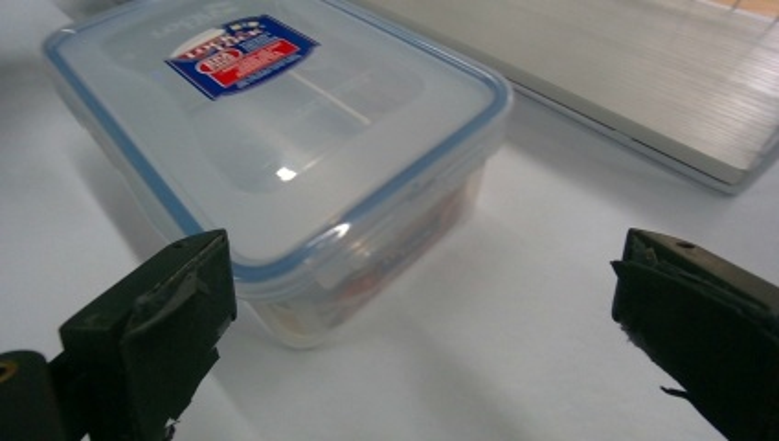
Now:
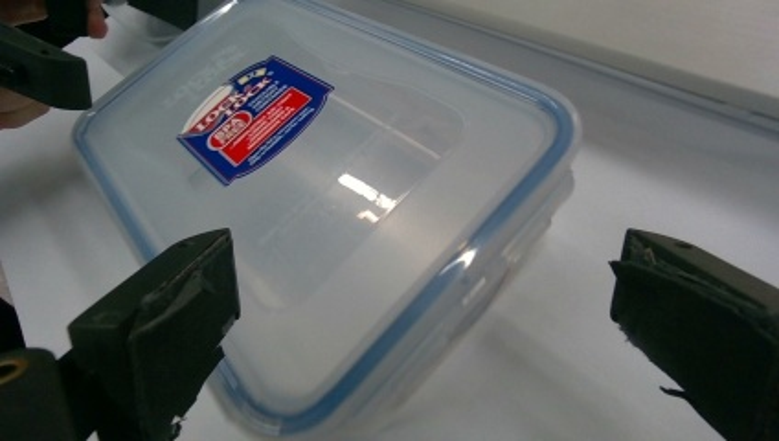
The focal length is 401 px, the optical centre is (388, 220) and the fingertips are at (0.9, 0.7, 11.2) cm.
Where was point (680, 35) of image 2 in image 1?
[587, 77]
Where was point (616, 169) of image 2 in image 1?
[533, 165]
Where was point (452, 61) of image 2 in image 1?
[420, 43]
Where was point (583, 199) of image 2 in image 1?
[505, 183]
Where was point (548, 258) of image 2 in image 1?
[477, 226]
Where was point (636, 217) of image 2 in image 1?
[548, 203]
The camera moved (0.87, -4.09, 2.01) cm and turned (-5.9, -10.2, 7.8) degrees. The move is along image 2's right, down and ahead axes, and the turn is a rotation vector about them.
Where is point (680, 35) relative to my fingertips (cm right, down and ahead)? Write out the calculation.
Same point in image 1: (587, 77)
Lens distortion: small
Corrected for the turn = (587, 77) rotated by (5.9, 10.2, -7.8) degrees = (670, -27)
Parallax in y = -27 − 35 = -62 px
Pixels from centre = -27 − 220 = -247 px
Depth = (focal length × move down − pixels from centre × move ahead) / parallax = (401 × (-4.09) − (-247) × 2.01) / (-62) = (-1640.09 − (-496.47)) / (-62) = -1143.62 / (-62) = 18.4 cm
Right of the camera ≈ 13.6 cm
Down from the camera ≈ -8.6 cm
From the fingertips = (right, down, depth) − fingertips = (13.6, -8.6, 18.4) − (0.9, 0.7, 11.2) = (12.7, -9.3, 7.2) cm
Between the fingers? no
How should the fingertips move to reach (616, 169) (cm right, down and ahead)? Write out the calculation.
Same point in image 1: (533, 165)
Lens distortion: small
Corrected for the turn = (533, 165) rotated by (5.9, 10.2, -7.8) degrees = (612, 89)
Parallax in y = 89 − 169 = -80 px
Pixels from centre = 89 − 220 = -131 px
Depth = (focal length × move down − pixels from centre × move ahead) / parallax = (401 × (-4.09) − (-131) × 2.01) / (-80) = (-1640.09 − (-263.31)) / (-80) = -1376.78 / (-80) = 17.2 cm
Right of the camera = (x − centre x) × depth / focal length = (616 − 388) × 17.2 / 401 = 9.8 cm
Down from the camera = (y − centre y) × depth / focal length = (169 − 220) × 17.2 / 401 = -2.2 cm
From the fingertips = (right, down, depth) − fingertips = (9.8, -2.2, 17.2) − (0.9, 0.7, 11.2) = (8.9, -2.9, 6.0) cm
Between the fingers? no
